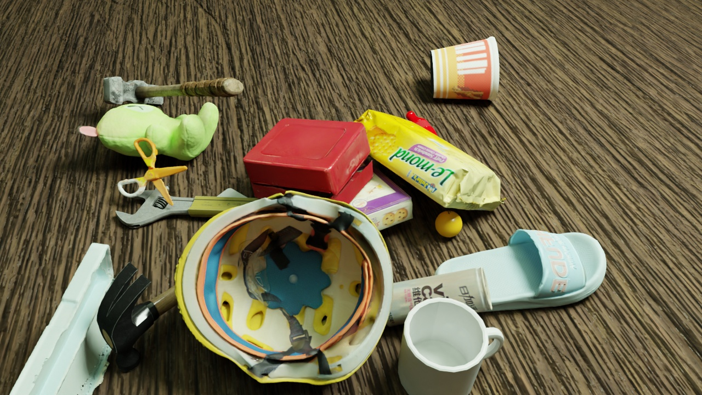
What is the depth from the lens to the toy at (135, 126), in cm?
86.8
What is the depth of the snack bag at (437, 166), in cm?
79.5
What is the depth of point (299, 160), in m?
0.70
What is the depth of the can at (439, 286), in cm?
63.0
